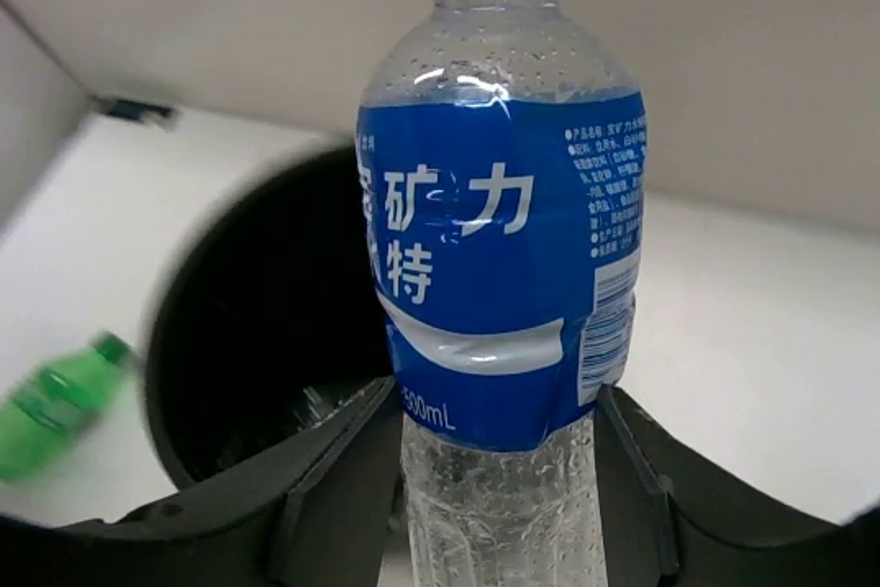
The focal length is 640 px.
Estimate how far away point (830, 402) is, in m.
0.554
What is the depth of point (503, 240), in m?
0.115
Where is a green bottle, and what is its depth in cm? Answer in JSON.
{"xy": [71, 387], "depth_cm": 59.1}
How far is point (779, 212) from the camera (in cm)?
63.1
